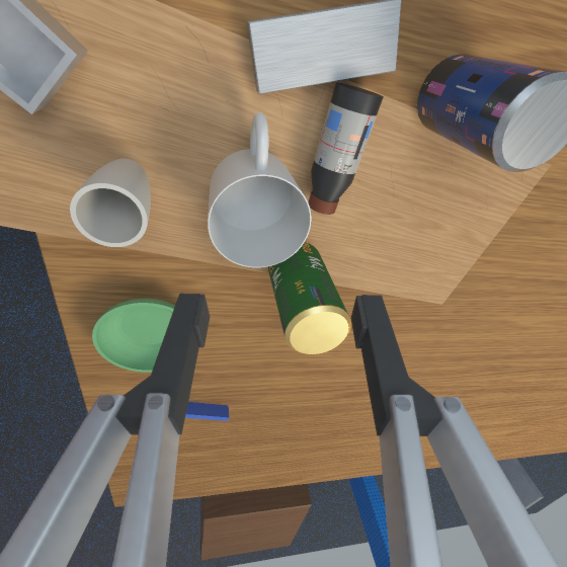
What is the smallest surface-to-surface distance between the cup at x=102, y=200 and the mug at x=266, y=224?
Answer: 4.7 centimeters.
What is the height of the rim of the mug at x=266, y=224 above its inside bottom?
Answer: 6.6 centimeters.
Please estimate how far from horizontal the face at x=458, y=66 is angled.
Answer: 90°.
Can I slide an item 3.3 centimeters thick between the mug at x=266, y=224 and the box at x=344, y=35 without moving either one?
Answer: No.
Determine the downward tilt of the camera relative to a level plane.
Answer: 50°.
